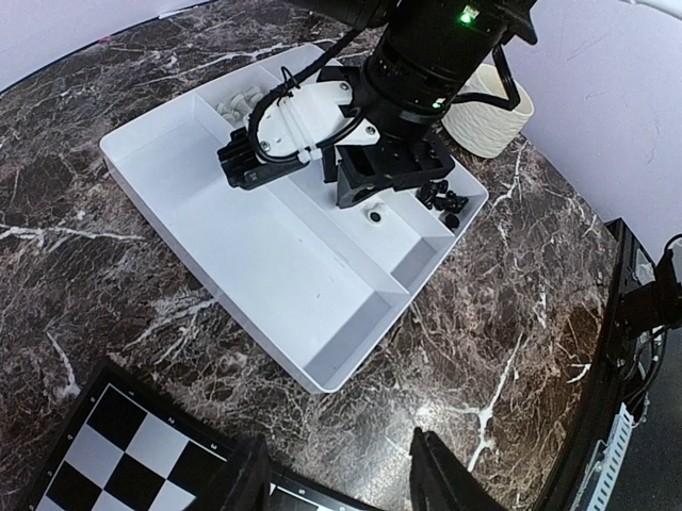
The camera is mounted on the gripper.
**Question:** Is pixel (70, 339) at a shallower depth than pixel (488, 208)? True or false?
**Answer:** True.

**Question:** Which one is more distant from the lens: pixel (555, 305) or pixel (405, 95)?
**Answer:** Pixel (555, 305).

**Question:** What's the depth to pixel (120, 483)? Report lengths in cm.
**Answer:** 17.2 cm.

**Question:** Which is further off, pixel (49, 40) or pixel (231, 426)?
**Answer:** Pixel (49, 40).

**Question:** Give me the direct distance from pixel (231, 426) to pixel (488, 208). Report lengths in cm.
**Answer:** 34.9 cm.

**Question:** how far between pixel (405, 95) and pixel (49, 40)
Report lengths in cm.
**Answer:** 43.6 cm.

